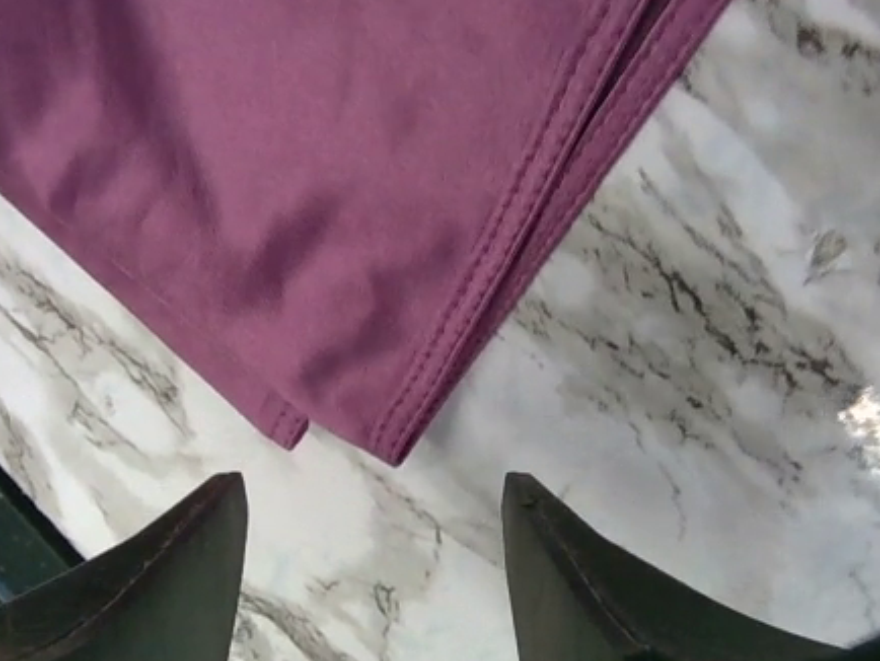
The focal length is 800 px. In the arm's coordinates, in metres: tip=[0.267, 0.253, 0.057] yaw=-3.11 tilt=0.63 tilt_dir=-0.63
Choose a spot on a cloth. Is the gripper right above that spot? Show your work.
Cloth: at (315, 124)
Going straight down, the gripper lands at: (472, 393)
Gap right in the image ≈ -0.035 m
Gap up in the image ≈ 0.058 m
Image right, in the arm's axes = (cos(yaw), sin(yaw)) = (cos(-3.11), sin(-3.11)) = (-1.000, -0.032)
Image up, in the arm's axes = (-sin(yaw), cos(yaw)) = (0.032, -1.000)
Move = gap right × image right + gap up × image up = -0.035 × (-1.000, -0.032) + 0.058 × (0.032, -1.000) = (0.037, -0.057) m
New position = tip + move = (0.267, 0.253) + (0.037, -0.057) = (0.304, 0.196) m
Length of the move = √(0.037² + (-0.057)²) = 0.068 m
Lined up (within 0.02 m)? 0.068 ≥ 0.02, so no
